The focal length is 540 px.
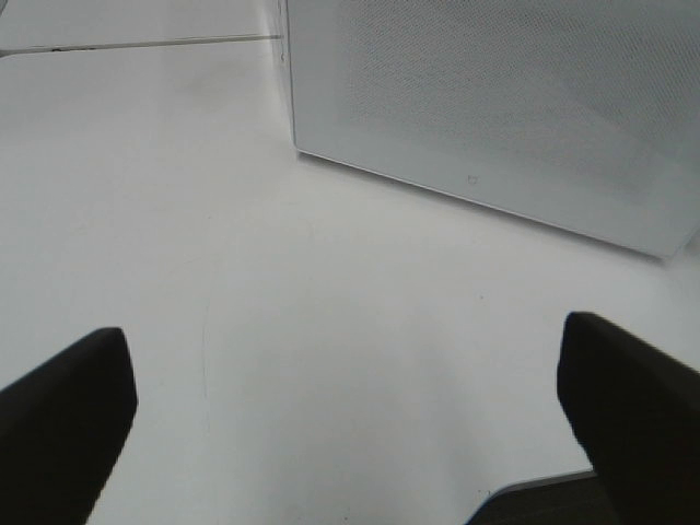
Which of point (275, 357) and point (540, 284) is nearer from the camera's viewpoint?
point (275, 357)

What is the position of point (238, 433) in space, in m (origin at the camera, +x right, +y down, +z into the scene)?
(-0.067, 0.121, 0.335)

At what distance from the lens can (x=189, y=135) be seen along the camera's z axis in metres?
0.526

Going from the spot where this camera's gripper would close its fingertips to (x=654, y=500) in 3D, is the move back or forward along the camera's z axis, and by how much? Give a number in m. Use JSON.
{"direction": "back", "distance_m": 0.030}

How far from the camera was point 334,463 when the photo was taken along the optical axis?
12.80 inches

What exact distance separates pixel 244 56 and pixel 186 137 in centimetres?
15.1

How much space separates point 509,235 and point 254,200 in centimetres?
21.7

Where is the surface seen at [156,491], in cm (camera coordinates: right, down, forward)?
(-11.0, 14.5, 31.3)

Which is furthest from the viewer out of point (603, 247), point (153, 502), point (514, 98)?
point (603, 247)

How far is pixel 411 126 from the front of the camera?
405 mm

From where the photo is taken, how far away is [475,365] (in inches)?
14.51

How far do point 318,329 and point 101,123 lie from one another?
1.059 feet

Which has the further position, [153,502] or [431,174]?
[431,174]

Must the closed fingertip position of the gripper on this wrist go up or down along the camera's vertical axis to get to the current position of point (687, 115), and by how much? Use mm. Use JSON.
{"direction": "up", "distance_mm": 103}

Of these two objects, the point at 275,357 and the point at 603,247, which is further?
the point at 603,247

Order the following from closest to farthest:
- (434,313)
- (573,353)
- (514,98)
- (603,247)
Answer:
1. (573,353)
2. (514,98)
3. (434,313)
4. (603,247)

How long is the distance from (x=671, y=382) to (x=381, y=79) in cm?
32.4

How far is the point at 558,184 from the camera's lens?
39.6cm

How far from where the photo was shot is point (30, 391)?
9.0cm

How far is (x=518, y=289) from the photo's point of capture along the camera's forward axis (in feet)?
1.345

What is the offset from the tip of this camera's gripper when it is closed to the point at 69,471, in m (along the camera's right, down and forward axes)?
(-0.049, 0.009, -0.025)

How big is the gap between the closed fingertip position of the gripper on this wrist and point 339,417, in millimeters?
237

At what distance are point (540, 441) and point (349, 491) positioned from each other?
12.2cm

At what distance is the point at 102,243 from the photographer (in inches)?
17.10

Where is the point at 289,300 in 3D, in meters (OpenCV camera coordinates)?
(-0.044, 0.046, 0.401)

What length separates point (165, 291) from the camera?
40.4 centimetres

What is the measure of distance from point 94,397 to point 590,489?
309 millimetres
